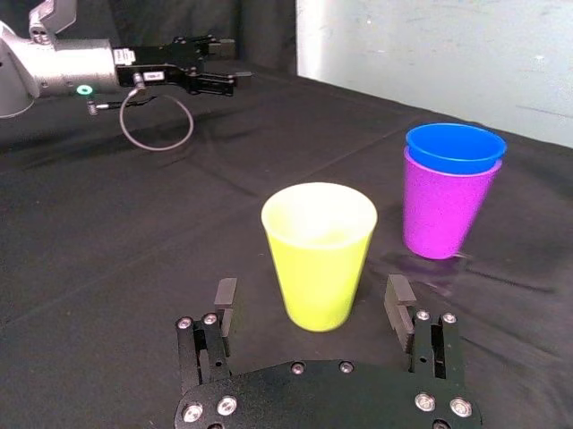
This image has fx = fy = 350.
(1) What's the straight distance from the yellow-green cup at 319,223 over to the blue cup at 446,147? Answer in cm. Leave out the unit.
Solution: 12.4
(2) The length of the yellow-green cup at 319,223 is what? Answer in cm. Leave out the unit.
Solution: 9.1
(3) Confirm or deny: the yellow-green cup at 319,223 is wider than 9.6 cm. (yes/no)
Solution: No
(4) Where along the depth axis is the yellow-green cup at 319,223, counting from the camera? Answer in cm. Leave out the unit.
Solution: 23.6
